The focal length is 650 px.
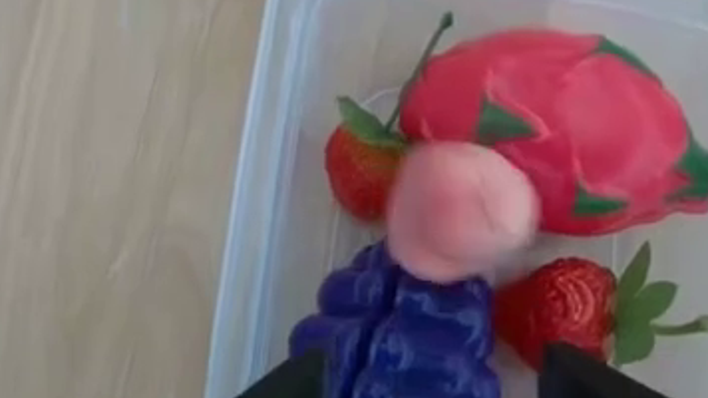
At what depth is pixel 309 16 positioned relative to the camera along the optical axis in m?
0.139

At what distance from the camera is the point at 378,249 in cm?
14.9

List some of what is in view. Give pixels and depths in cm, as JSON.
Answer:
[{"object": "pale pink peach", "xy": [462, 213], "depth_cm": 13.0}, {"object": "red dragon fruit", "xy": [587, 118], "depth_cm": 13.8}]

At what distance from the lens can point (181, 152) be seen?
0.180 meters

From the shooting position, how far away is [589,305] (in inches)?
5.87

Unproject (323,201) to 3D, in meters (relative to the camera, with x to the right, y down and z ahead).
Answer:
(-0.008, 0.001, 0.180)

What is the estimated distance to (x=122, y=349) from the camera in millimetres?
170

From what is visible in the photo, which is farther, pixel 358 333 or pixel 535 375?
pixel 535 375

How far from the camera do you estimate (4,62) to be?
18.1 centimetres

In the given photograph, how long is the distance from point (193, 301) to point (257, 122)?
0.214ft

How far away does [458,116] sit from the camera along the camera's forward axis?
5.72 inches

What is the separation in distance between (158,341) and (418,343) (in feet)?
0.253

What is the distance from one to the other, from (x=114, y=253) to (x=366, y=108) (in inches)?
3.14

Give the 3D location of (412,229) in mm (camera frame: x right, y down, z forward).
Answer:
(12, 6, 131)

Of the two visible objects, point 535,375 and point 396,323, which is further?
point 535,375

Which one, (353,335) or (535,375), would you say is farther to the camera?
(535,375)

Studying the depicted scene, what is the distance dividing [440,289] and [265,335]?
5.7 cm

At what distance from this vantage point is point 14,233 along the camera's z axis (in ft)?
0.568
